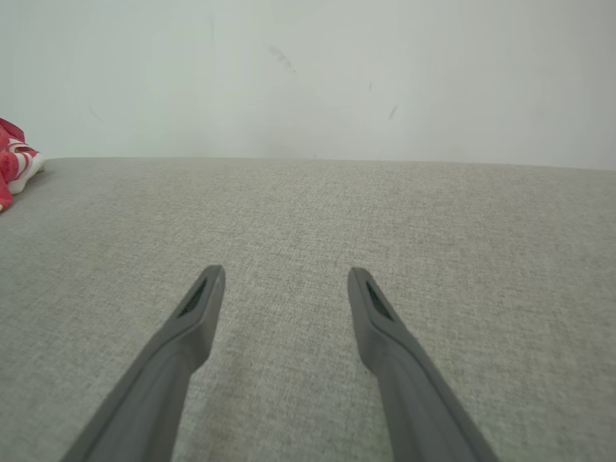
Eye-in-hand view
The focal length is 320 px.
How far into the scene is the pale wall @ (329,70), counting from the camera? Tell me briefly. About 0.429 metres from the camera.
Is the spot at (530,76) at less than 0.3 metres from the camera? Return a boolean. False
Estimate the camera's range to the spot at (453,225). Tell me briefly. Close to 0.172 metres.
